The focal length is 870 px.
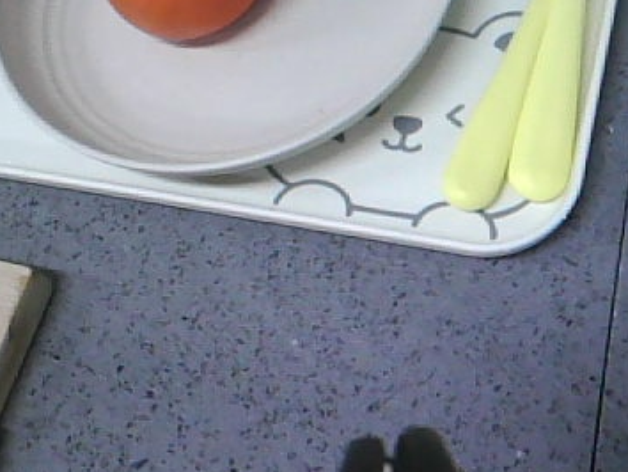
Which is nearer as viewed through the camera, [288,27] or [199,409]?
[199,409]

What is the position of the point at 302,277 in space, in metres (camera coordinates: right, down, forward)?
(-0.004, 0.016, 0.335)

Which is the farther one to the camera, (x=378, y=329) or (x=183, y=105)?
(x=183, y=105)

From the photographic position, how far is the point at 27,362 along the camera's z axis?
34.6cm

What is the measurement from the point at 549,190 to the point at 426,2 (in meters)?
0.106

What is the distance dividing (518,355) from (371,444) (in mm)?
205

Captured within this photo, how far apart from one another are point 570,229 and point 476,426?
0.081 metres

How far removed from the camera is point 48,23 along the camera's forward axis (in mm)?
399

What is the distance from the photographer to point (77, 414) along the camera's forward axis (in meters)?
0.332

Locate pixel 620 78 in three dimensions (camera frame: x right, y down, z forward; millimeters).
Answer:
(120, -62, 338)

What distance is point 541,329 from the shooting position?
0.304m

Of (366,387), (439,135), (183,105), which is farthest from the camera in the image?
(183,105)

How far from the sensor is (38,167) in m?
0.377

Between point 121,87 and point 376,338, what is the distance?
0.161 meters

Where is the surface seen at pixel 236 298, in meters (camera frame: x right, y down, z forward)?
(-0.029, 0.024, 0.337)

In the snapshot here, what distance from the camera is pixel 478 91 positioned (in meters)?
0.346

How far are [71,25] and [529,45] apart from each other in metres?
0.203

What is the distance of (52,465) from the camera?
326mm

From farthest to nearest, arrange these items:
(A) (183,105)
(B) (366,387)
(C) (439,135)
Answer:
(A) (183,105), (C) (439,135), (B) (366,387)

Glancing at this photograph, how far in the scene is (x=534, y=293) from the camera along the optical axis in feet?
1.018

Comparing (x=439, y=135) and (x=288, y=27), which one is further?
(x=288, y=27)

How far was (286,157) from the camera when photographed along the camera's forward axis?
33.7cm

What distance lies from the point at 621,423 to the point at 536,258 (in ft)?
0.217
